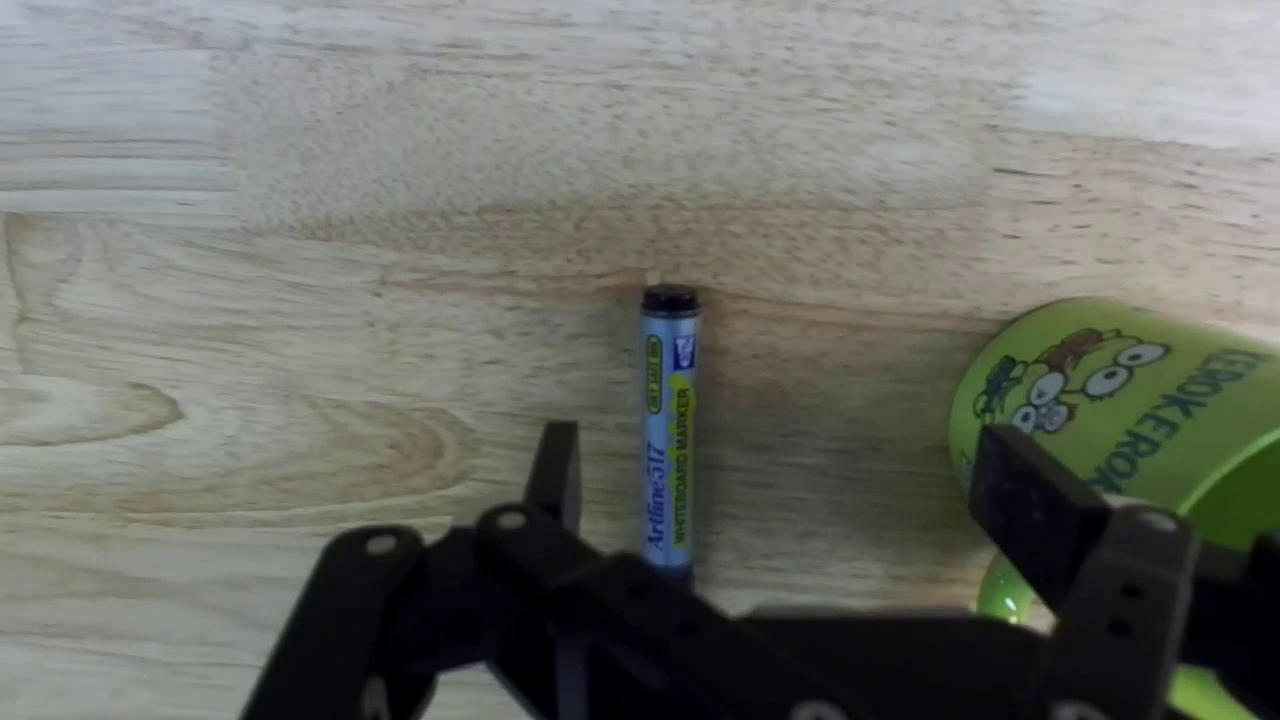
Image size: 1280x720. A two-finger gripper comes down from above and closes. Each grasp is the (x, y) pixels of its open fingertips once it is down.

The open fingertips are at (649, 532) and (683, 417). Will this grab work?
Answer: No

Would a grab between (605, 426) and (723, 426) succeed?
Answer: Yes

